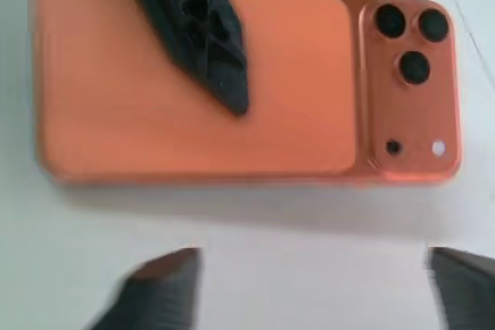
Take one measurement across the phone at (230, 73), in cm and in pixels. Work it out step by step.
Real size ≈ 15.5 cm
Opposite edges: (35, 73), (455, 73)
Apparent size = 455 - 35 = 420 px
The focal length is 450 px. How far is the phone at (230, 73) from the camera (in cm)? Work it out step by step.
Distance = focal length · real size / apparent size = 450 · 15.5 / 420 = 16.6 cm
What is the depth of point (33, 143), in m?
0.17
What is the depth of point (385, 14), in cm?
17.2
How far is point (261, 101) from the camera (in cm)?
15.8
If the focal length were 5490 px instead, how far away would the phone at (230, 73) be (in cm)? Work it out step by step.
Distance = focal length · real size / apparent size = 5490 · 15.5 / 420 = 202.6 cm
